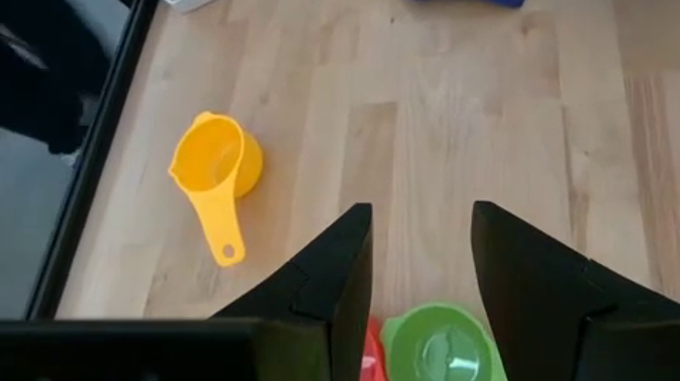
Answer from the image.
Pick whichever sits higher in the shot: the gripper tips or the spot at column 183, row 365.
the gripper tips
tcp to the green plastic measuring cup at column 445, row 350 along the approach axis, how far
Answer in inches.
6
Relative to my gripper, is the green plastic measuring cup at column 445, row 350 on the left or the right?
right
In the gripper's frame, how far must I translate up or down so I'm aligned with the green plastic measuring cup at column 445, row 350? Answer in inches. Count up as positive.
-7
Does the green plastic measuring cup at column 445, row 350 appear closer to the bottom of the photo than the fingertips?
yes
